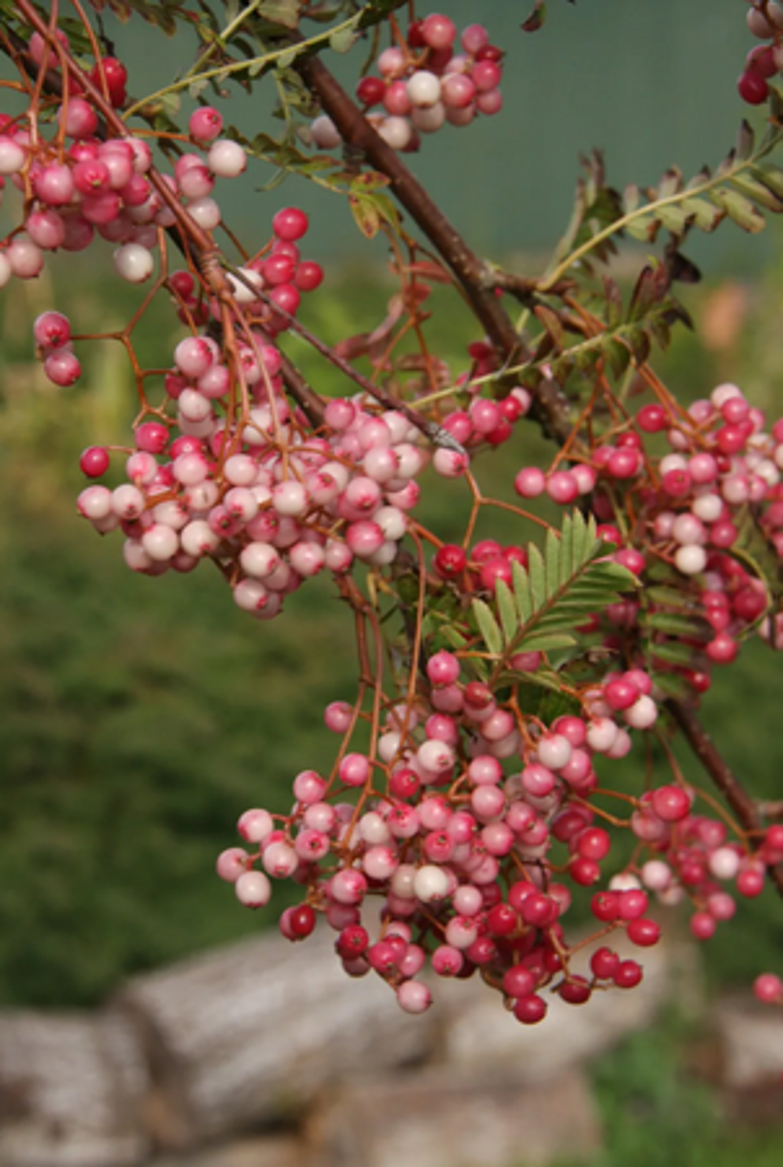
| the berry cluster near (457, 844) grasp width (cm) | 10.3 |
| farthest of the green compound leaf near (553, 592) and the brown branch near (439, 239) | brown branch |
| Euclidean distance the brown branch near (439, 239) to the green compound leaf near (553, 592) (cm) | 11.6 |
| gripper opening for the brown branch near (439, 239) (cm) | 0.7 |
